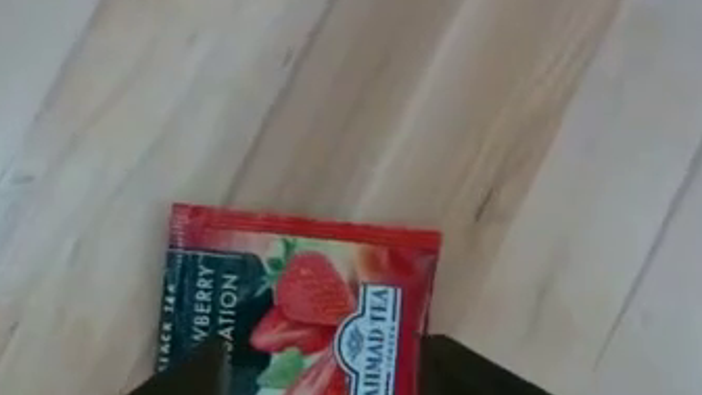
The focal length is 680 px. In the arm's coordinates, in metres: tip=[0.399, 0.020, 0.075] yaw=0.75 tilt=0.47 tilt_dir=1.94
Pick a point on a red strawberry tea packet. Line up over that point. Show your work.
Red strawberry tea packet: at (303, 331)
Spot straight below the gripper: (252, 348)
Error right in the picture ≈ 0.014 m
Error up in the picture ≈ 0.005 m
Picture right, in the arm's axes = (cos(yaw), sin(yaw)) = (cos(0.75), sin(0.75)) = (0.732, 0.682)
Picture up, in the arm's axes = (-sin(yaw), cos(yaw)) = (-0.682, 0.732)
Move = error right × picture right + error up × picture up = 0.014 × (0.732, 0.682) + 0.005 × (-0.682, 0.732) = (0.007, 0.013) m
Goal = tip + move = (0.399, 0.020) + (0.007, 0.013) = (0.406, 0.033) m
Length of the move = √(0.007² + 0.013²) = 0.015 m
Lined up already (within 0.02 m)? 0.015 < 0.02, so yes
